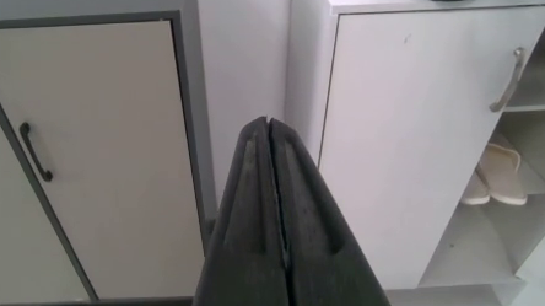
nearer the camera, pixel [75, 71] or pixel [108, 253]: pixel [75, 71]
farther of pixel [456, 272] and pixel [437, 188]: pixel [456, 272]
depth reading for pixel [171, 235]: 0.68 m
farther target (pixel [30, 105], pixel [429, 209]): pixel [429, 209]
